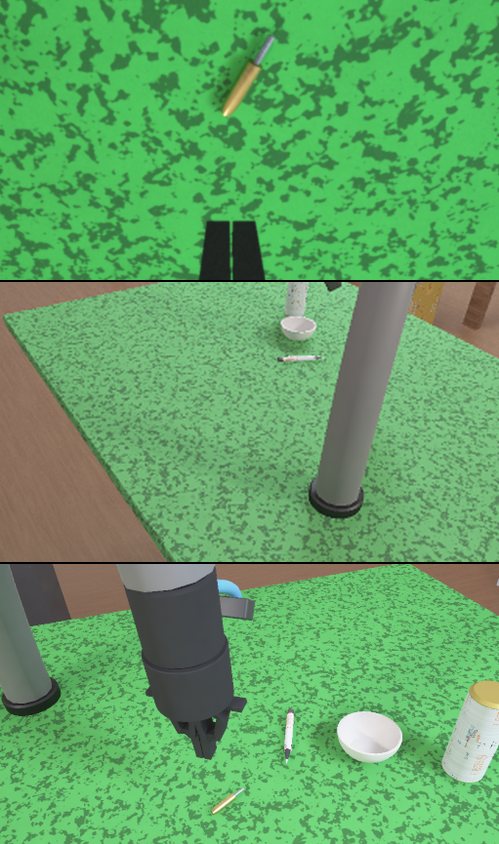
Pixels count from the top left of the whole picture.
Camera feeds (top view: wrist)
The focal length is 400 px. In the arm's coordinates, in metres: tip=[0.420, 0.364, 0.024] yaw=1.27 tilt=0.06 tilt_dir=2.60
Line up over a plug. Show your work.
Plug: pixel (245, 80)
Spot straight below the gripper: (226, 105)
Offset right in the image ≈ 0.012 m
Offset up in the image ≈ 0.016 m
Image right, in the arm's axes = (cos(yaw), sin(yaw)) = (cos(1.27), sin(1.27)) = (0.296, 0.955)
Image up, in the arm's axes = (-sin(yaw), cos(yaw)) = (-0.955, 0.296)
Move = offset right * image right + offset up * image up = 0.012 * (0.296, 0.955) + 0.016 * (-0.955, 0.296) = (-0.012, 0.016) m
Goal = tip + move = (0.420, 0.364) + (-0.012, 0.016) = (0.408, 0.380) m
Length of the move = sqrt((-0.012)^2 + 0.016^2) = 0.02000 m
Lined up before the move (within 0.02 m)? 0.02000 >= 0.02, so no
